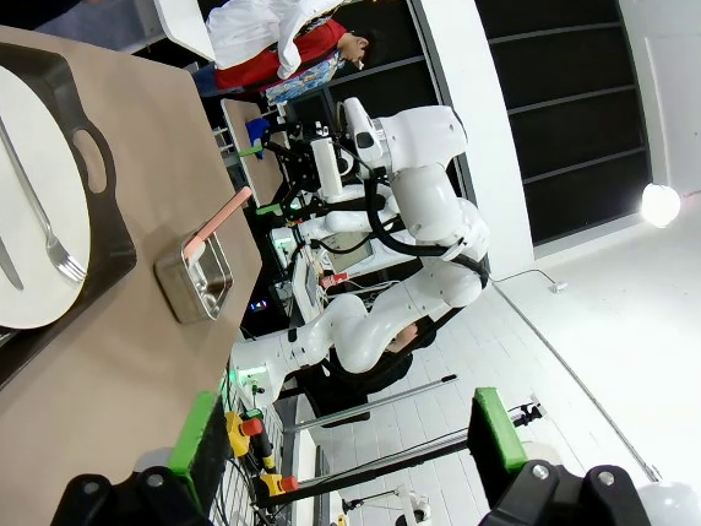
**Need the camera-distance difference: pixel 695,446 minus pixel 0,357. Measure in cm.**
approximately 183 cm

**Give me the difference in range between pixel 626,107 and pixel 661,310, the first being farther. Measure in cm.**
approximately 126 cm

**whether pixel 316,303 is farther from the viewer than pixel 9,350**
yes

